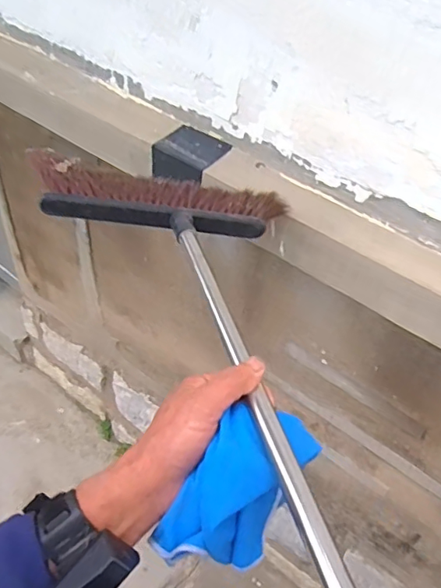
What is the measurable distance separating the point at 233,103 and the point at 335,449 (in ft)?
2.249

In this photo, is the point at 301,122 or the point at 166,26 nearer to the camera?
the point at 301,122

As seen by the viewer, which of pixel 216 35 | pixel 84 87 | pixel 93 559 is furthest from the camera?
pixel 84 87

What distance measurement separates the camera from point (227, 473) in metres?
0.376

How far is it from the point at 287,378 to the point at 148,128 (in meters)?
0.520

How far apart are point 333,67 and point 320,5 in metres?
0.068

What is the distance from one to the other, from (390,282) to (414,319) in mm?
56

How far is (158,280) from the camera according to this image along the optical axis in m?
1.181

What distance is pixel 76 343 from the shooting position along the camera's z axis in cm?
164.2

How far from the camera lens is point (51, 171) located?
61.8cm

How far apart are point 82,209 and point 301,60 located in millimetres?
325

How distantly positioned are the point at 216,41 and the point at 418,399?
0.616 meters

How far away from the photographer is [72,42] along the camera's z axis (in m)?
0.953

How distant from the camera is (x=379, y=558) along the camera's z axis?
3.823ft

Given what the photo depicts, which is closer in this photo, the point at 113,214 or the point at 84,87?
the point at 113,214

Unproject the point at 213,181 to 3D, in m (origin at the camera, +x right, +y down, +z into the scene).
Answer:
(-0.009, -0.161, 0.776)

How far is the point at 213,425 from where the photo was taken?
39.5 centimetres

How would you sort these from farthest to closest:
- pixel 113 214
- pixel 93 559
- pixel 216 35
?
pixel 216 35, pixel 113 214, pixel 93 559

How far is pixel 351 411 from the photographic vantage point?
970 millimetres

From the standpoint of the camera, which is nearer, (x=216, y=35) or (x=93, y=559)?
(x=93, y=559)

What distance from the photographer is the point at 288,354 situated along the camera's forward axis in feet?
3.173

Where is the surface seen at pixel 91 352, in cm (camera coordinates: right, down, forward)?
(-38.3, 17.7, 160.3)

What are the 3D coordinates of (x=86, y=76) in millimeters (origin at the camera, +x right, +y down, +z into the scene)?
(-231, -375, 944)
